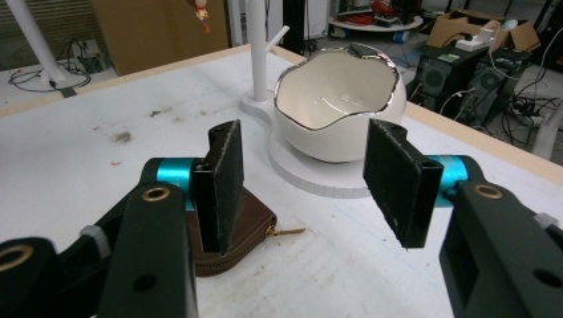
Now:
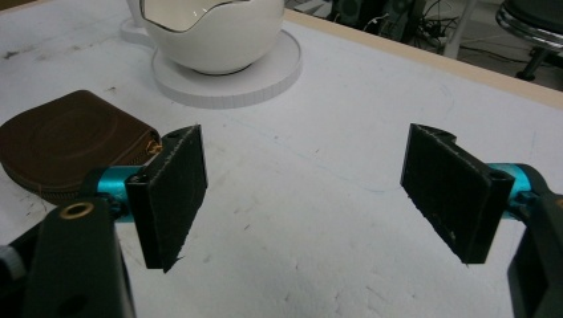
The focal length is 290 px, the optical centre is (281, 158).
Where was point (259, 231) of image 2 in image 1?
out of view
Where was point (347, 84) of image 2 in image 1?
hidden
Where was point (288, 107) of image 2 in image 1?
hidden
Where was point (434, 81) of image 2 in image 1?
[560, 202]
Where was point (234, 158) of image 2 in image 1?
[343, 255]
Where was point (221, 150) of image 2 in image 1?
[330, 243]
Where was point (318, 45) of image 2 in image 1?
[423, 140]
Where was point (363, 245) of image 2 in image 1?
out of view
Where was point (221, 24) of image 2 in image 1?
[350, 129]
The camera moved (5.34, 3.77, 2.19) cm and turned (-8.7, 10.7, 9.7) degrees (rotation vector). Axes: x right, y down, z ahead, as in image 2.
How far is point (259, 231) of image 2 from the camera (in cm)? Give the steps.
Match in image 1: out of view, so can't triangulate
Depth by eye ≈ 19.2 cm
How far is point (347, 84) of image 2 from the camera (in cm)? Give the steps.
Match in image 1: hidden, so can't triangulate
Depth by eye ≈ 30.5 cm
